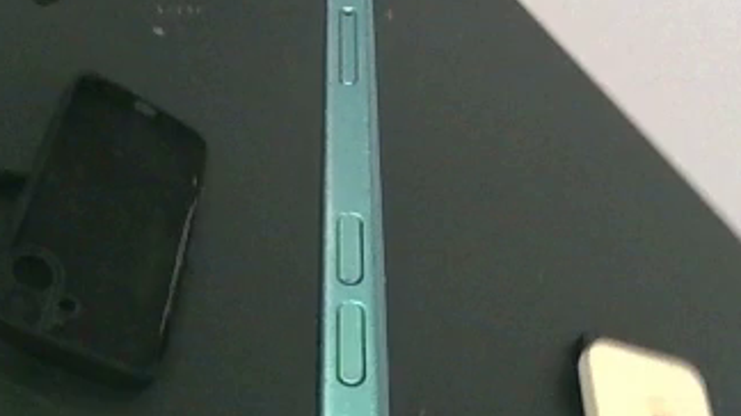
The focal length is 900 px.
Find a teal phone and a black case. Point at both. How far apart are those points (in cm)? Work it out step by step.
Teal phone: at (348, 307), depth ≈ 10.6 cm
Black case: at (94, 257), depth ≈ 37.0 cm
Difference in the image plane ≈ 9.8 cm
Depth difference = 37.0 - 10.6 = 26.4 cm
Total distance = √(difference in the image plane² + depth difference²) = √(9.8² + 26.4²) = 28.2 cm
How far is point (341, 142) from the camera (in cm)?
12.3
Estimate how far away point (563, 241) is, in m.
0.563
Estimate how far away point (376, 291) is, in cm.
10.8
